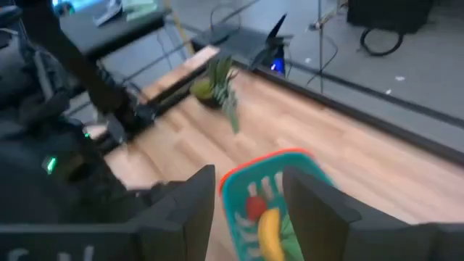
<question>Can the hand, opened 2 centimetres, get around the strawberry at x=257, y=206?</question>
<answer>No</answer>
